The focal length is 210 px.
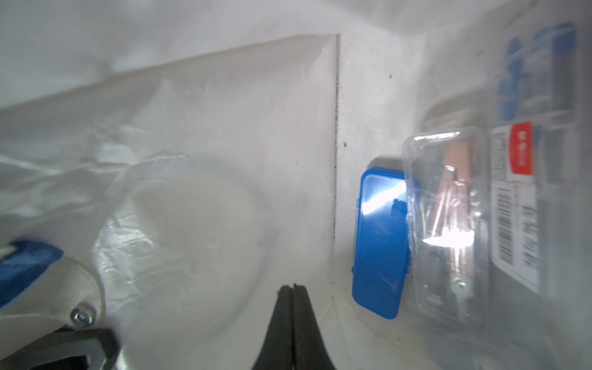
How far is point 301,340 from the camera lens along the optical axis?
0.211ft

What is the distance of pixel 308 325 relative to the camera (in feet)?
0.231

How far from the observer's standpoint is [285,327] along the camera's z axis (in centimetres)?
7.0

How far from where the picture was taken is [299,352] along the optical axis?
61 mm

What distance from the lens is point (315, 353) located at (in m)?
0.060

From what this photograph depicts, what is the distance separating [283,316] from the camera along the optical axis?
0.075 meters
